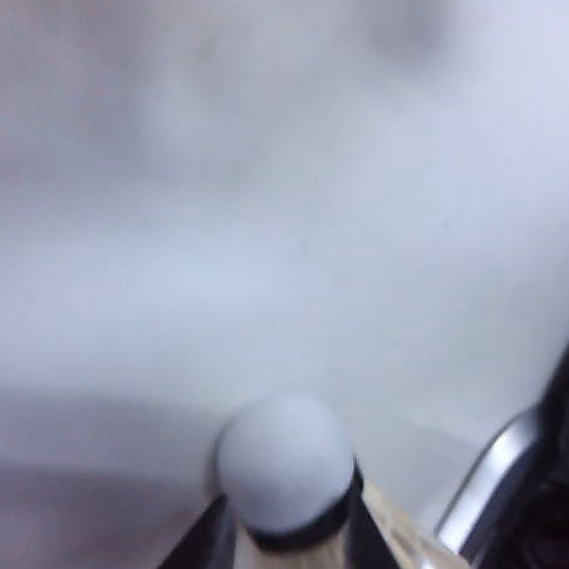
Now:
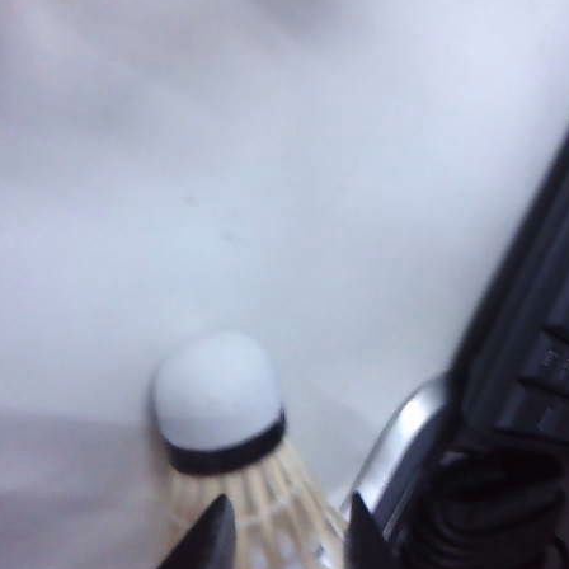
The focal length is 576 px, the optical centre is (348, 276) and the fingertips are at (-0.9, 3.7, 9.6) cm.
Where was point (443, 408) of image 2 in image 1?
[538, 441]
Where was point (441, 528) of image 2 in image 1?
[530, 566]
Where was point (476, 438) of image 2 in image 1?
out of view
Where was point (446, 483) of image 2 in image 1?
[536, 519]
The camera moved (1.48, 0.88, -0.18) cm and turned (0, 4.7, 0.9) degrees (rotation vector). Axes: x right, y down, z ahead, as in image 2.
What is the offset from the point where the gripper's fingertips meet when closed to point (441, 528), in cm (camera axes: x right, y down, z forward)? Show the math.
In image 1: (530, 566)
Lens distortion: small
Corrected for the turn = (530, 566) rotated by (0, -4.7, -0.9) degrees = (484, 557)
Disparity in x = 484 - 441 = 43 px
Pixels from centre = 484 - 348 = 136 px
Depth = (focal length * move right - pixels from centre * move ahead) / disparity = (576 * 1.48 - 136 * (-0.18)) / 43 = (852.48 - (-24.48)) / 43 = 876.96 / 43 = 20.4 cm
Right of the camera = (x - centre x) * depth / focal length = (441 - 348) * 20.4 / 576 = 3.3 cm
Down from the camera = (y - centre y) * depth / focal length = (528 - 276) * 20.4 / 576 = 8.9 cm
Offset = (right, down, depth) - fingertips = (3.3, 8.9, 20.4) - (-0.9, 3.7, 9.6) = (4.2, 5.2, 10.8) cm
Would the fingertips close on that exact spot? no
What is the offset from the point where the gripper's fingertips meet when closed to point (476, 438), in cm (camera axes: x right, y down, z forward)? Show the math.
In image 1: out of view, so can't triangulate
Estimated depth: about 19.5 cm
Right of the camera = (x - centre x) * depth / focal length = (476 - 348) * 19.5 / 576 = 4.3 cm
Down from the camera = (y - centre y) * depth / focal length = (438 - 276) * 19.5 / 576 = 5.5 cm
Offset = (right, down, depth) - fingertips = (4.3, 5.5, 19.5) - (-0.9, 3.7, 9.6) = (5.2, 1.8, 9.9) cm
Would the fingertips close on that exact spot? no
